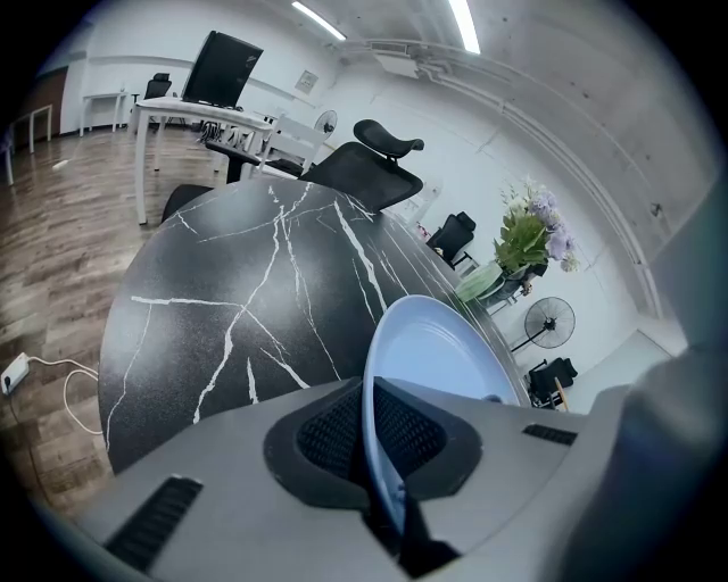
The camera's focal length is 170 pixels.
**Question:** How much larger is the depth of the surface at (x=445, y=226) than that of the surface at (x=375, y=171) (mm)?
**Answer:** 1696

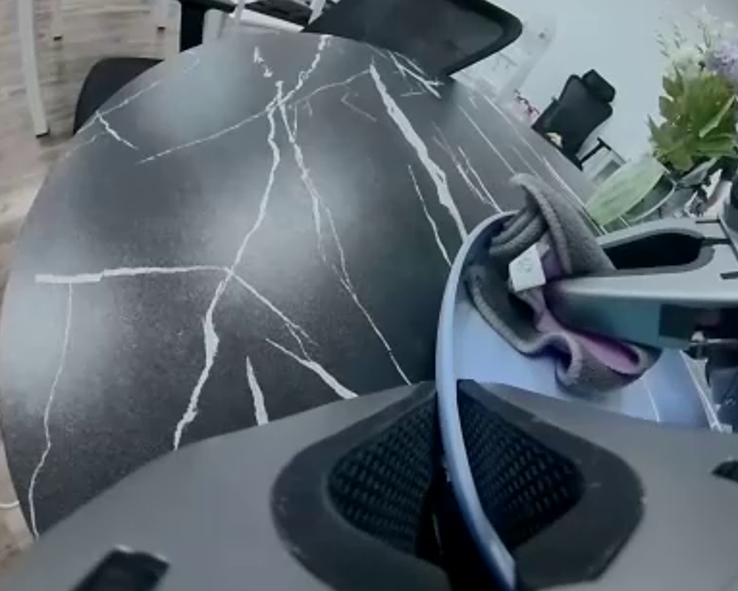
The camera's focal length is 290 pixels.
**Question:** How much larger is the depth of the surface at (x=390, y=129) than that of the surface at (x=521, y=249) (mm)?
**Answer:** 90

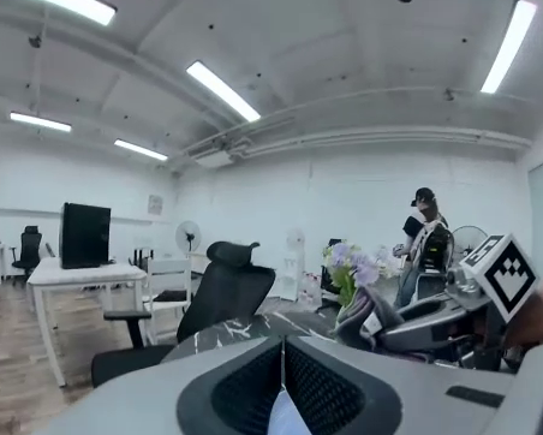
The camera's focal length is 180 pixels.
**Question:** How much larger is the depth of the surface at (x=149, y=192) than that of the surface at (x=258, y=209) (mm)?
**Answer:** 944

